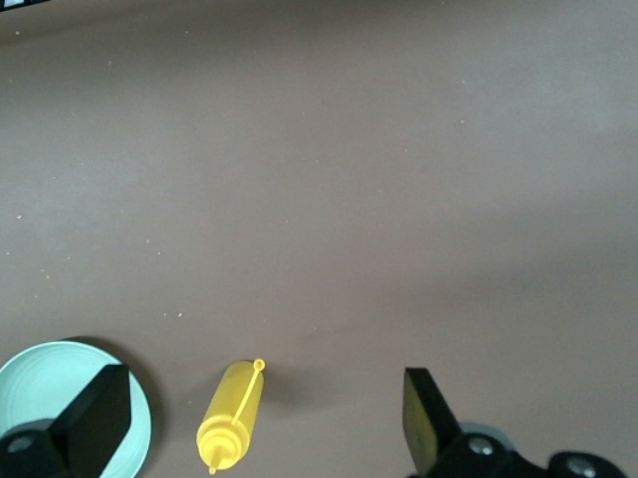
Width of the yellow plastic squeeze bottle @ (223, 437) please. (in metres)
0.046 metres
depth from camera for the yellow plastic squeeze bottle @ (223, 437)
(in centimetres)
40.4 centimetres
